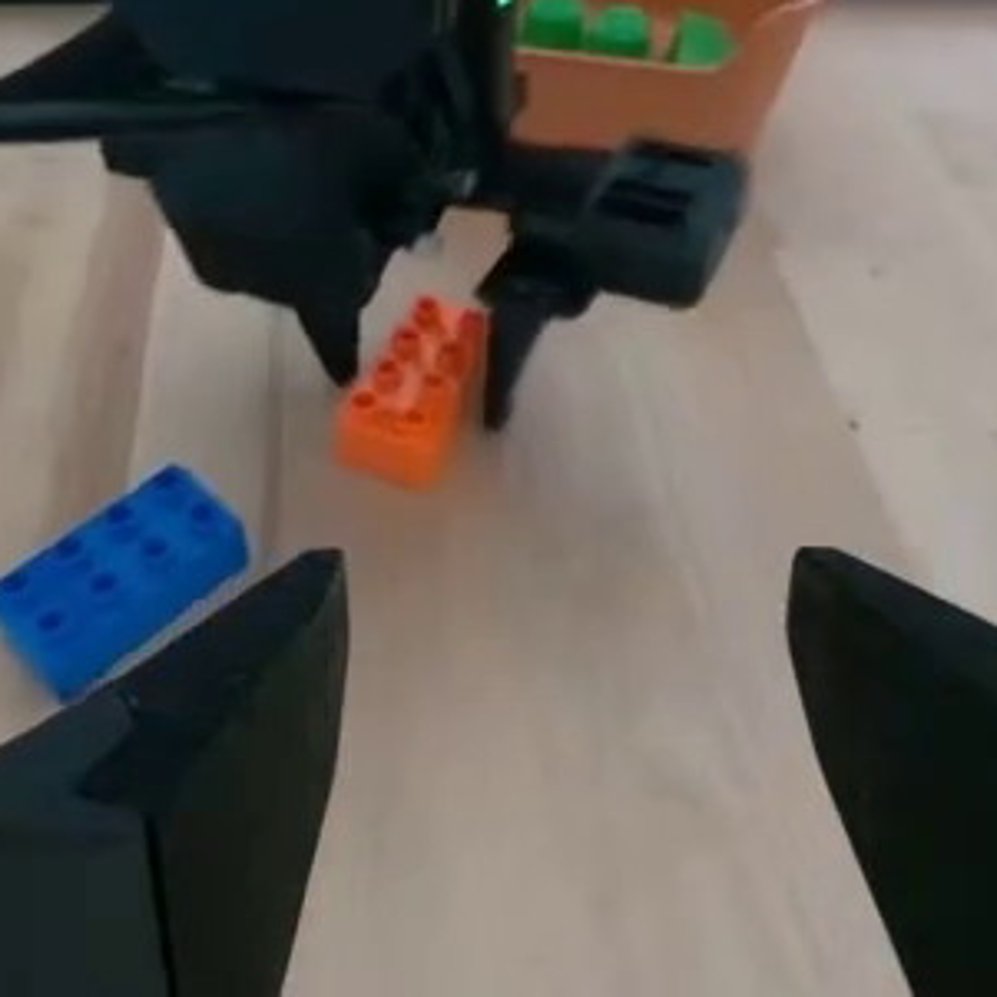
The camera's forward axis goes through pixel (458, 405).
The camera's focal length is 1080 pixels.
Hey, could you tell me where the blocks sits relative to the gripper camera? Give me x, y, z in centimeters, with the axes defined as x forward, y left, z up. (32.5, 1.5, 0.4)
